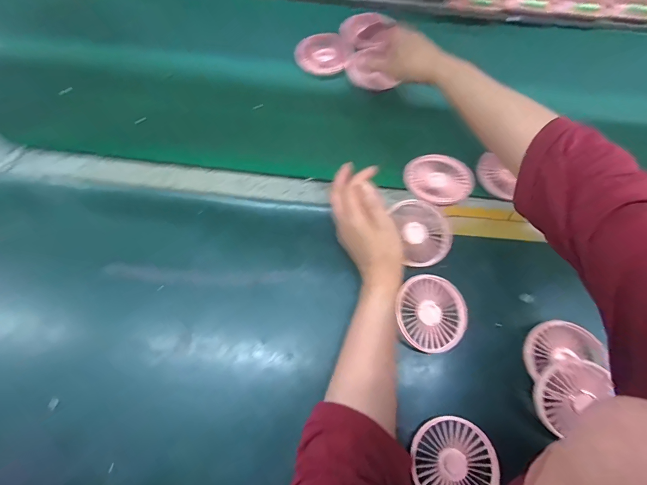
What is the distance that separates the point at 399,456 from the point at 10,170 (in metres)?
0.608

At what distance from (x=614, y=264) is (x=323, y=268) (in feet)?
0.956

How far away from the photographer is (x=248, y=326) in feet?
1.355

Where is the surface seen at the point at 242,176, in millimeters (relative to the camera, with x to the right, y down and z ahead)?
(-116, -95, 476)

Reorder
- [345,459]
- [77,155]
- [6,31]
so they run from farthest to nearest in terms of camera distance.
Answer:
[6,31]
[77,155]
[345,459]

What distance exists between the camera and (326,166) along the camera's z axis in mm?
604

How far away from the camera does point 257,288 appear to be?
0.433 meters

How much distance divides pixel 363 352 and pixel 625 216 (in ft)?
0.852

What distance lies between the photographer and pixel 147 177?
46.5cm

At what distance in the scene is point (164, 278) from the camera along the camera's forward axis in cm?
42.5

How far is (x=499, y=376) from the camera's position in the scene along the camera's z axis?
1.306 feet

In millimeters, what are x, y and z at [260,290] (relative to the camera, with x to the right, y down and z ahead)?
(-83, 62, 433)

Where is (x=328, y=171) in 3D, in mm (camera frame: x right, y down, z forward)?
(9, -130, 609)

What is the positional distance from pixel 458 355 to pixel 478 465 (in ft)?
0.375

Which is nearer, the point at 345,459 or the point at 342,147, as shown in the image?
the point at 345,459

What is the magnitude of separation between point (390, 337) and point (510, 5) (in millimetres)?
678

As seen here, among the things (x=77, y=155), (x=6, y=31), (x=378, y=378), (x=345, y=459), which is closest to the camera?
(x=345, y=459)

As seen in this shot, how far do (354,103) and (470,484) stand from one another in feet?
1.769

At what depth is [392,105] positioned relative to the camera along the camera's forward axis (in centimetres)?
55.4

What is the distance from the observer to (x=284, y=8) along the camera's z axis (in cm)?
62.3

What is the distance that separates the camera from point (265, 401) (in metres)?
0.382

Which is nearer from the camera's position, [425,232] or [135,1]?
[425,232]

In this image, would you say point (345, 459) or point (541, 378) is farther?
point (541, 378)
